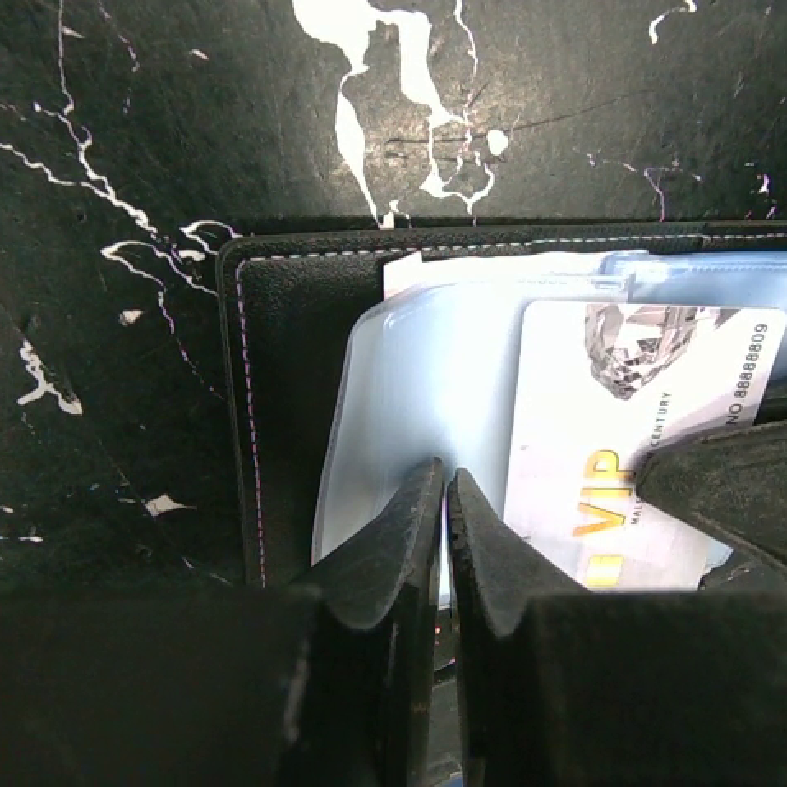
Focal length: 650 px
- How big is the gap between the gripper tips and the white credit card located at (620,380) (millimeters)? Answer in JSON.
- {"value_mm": 46}
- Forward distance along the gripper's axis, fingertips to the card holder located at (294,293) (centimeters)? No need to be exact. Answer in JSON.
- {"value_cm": 1}
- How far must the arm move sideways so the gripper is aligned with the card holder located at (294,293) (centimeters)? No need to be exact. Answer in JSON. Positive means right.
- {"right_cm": -3}
